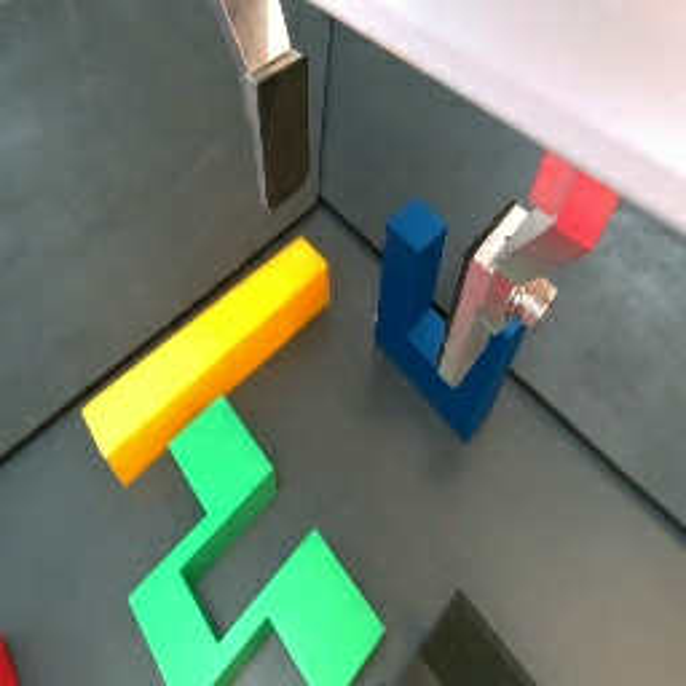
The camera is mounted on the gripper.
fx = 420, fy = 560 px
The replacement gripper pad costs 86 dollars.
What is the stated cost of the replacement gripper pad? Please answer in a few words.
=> 86 dollars
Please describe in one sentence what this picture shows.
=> The picture shows a yellow bar, a green zigzag-shaped block and a blue U-shaped block in the corner of a dark grey enclosure, with metal gripper fingers in view.
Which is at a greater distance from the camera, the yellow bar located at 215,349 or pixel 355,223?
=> Of the yellow bar located at 215,349 and pixel 355,223, the one sitting further away is pixel 355,223.
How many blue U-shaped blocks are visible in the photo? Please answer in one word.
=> One
